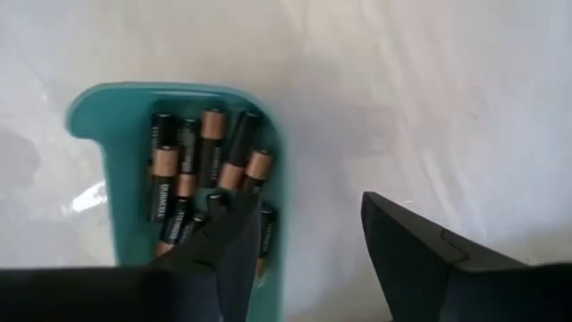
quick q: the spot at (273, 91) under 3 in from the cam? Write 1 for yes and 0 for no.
0
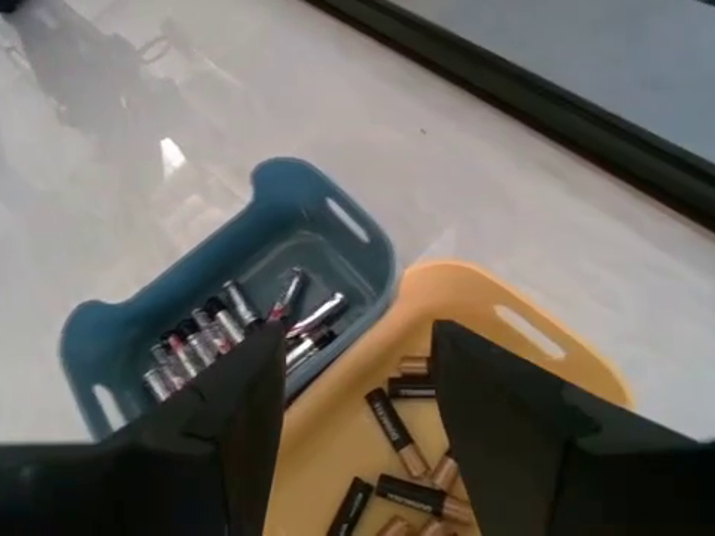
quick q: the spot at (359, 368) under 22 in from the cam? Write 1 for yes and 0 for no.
1
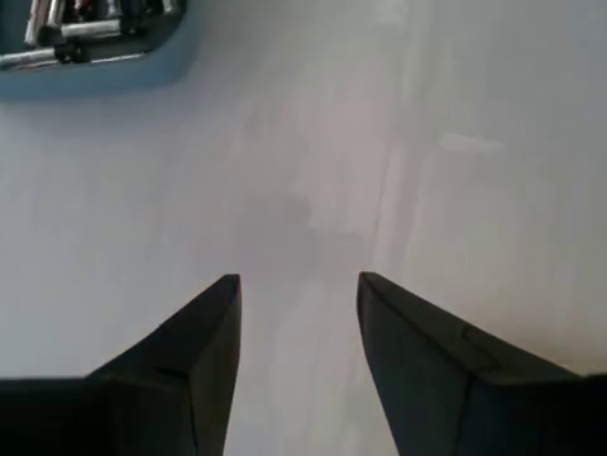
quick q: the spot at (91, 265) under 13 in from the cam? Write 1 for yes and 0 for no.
1
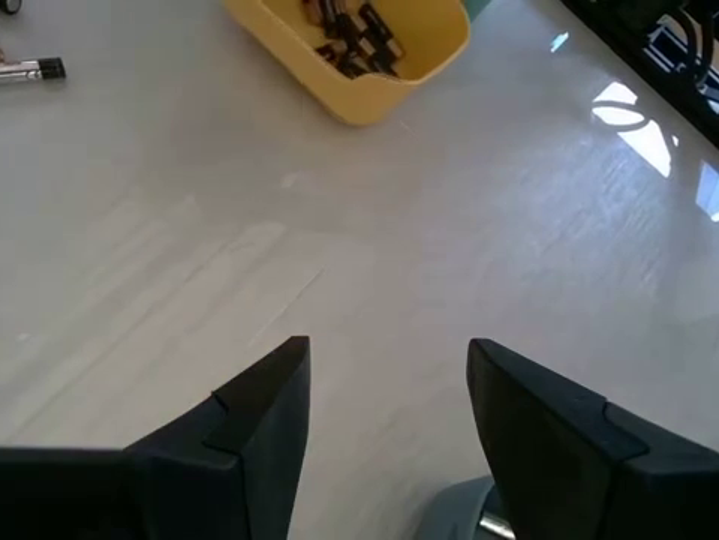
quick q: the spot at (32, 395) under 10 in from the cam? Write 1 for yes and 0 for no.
1
